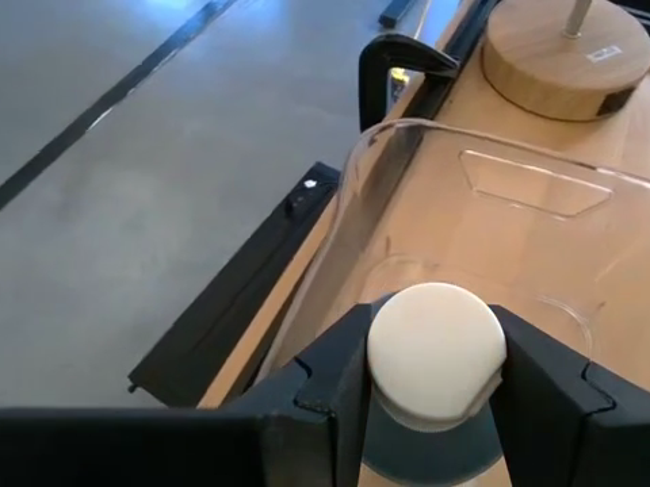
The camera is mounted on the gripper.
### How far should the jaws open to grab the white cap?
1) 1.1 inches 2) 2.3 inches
1)

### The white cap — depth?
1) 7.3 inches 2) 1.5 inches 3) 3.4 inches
3)

